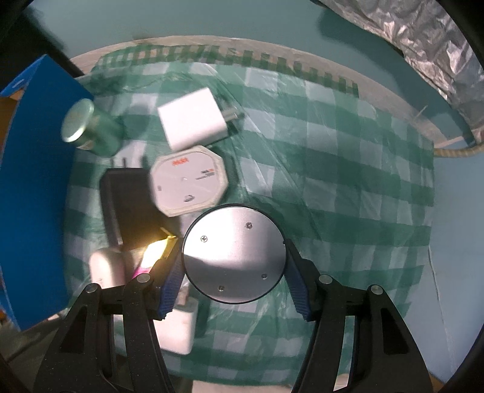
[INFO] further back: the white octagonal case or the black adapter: The white octagonal case.
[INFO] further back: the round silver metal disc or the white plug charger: The white plug charger.
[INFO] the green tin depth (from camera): 4 in.
